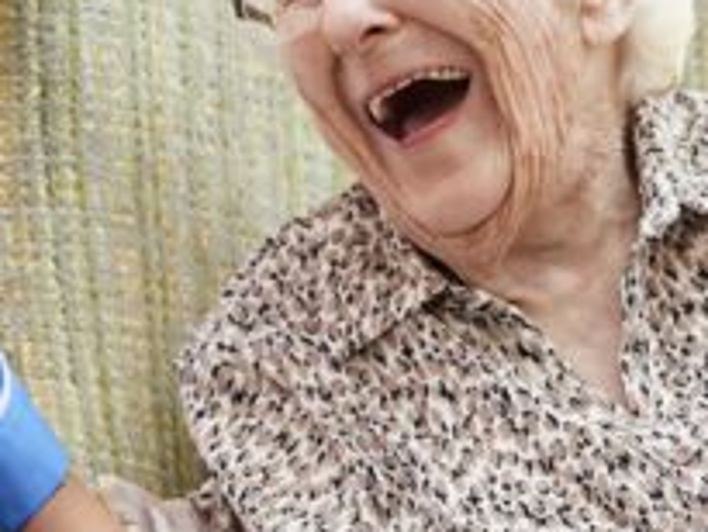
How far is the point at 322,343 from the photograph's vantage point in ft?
5.78

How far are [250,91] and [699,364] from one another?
1.49 ft

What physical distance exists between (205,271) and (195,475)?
153mm

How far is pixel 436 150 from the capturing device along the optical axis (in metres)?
1.72

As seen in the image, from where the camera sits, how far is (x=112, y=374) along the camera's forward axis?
1.89 metres

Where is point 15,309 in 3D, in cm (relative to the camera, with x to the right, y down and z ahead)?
(-24, 3, 187)

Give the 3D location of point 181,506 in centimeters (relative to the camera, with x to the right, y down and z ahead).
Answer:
(-12, 17, 178)

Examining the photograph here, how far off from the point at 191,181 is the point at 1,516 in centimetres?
45

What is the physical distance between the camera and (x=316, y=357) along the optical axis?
5.77ft

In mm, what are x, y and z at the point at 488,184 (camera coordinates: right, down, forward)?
(89, -54, 1720)

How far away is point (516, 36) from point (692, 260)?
0.65 feet

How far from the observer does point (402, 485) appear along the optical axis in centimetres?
171

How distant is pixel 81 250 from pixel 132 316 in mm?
62

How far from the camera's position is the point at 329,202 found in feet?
6.12

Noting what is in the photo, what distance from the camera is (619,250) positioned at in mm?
1812

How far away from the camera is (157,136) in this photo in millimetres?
1926

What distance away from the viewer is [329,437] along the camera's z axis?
5.67 feet

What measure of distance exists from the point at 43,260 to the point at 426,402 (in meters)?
0.32
